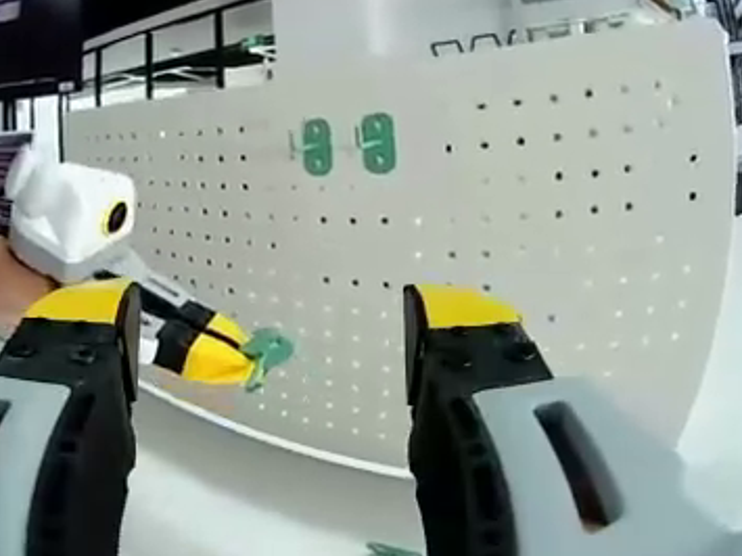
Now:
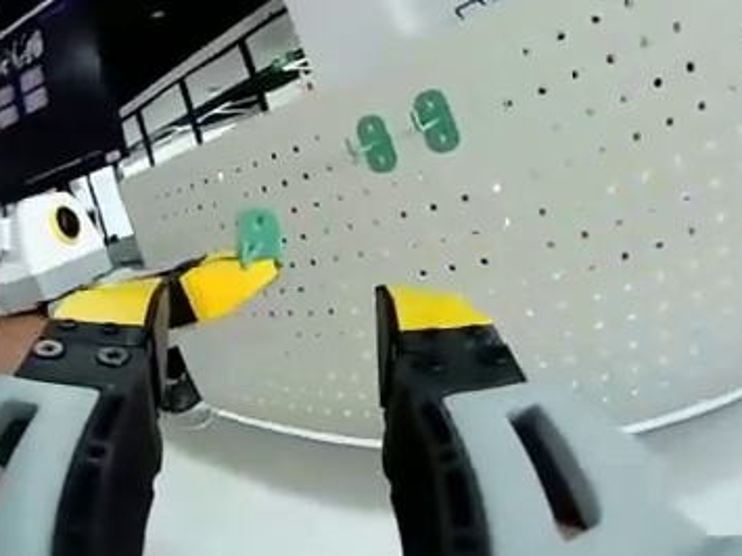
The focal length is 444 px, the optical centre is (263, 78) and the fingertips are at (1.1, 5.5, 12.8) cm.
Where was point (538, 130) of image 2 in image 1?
[470, 181]
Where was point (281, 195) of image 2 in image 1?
[214, 168]
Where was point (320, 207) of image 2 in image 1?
[248, 191]
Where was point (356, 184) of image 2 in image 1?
[287, 179]
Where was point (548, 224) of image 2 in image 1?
[455, 269]
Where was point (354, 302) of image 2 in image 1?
[255, 287]
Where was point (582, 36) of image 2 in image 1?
[536, 109]
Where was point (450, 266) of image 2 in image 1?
[353, 280]
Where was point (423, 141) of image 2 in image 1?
[360, 157]
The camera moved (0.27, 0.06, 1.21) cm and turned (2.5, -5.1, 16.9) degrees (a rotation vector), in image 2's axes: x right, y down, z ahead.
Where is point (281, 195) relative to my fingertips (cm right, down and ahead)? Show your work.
Match in image 1: (214, 168)
Lens distortion: small
Without the rotation = (214, 168) rotated by (-2.5, 5.1, -16.9) degrees = (284, 192)
Disparity in x = 284 − 281 = 3 px, too small to triangulate
Depth by eye ≈ 39.0 cm
Right of the camera ≈ 1.6 cm
Down from the camera ≈ 10.5 cm
Offset = (right, down, depth) − fingertips = (1.6, 10.5, 39.0) − (1.1, 5.5, 12.8) = (0.5, 5.0, 26.2) cm
Is that point where the fingertips would close? no
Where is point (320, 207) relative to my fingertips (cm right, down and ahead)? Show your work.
Match in image 1: (248, 191)
Lens distortion: small
Without the rotation = (248, 191) rotated by (-2.5, 5.1, -16.9) degrees = (324, 206)
Disparity in x = 324 − 320 = 4 px, too small to triangulate
Depth by eye ≈ 36.3 cm
Right of the camera ≈ 4.9 cm
Down from the camera ≈ 11.0 cm
Offset = (right, down, depth) − fingertips = (4.9, 11.0, 36.3) − (1.1, 5.5, 12.8) = (3.8, 5.5, 23.5) cm
Is that point where the fingertips would close? no
